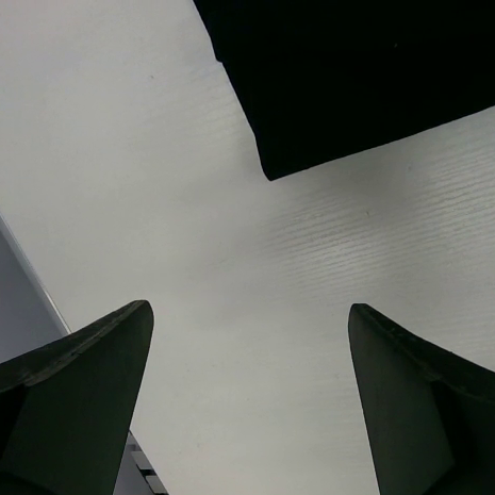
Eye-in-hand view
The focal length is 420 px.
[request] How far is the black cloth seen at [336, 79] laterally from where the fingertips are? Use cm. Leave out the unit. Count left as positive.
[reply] -3.7
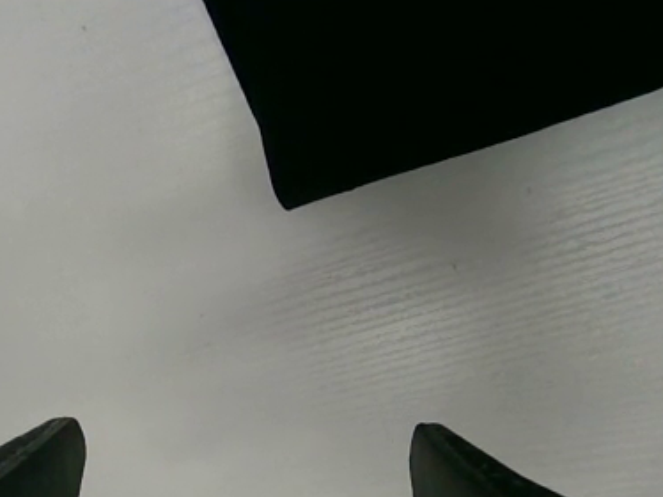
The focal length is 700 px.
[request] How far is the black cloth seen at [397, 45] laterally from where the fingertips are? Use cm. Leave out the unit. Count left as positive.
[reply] -3.7
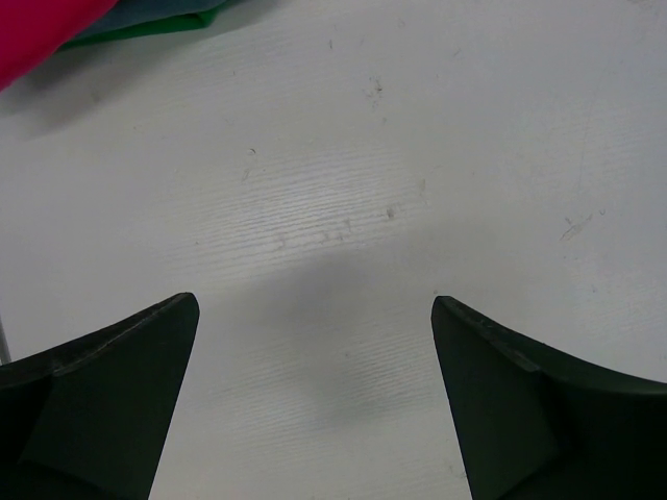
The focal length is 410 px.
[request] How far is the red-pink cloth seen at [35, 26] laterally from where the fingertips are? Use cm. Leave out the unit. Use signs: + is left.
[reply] 14.1
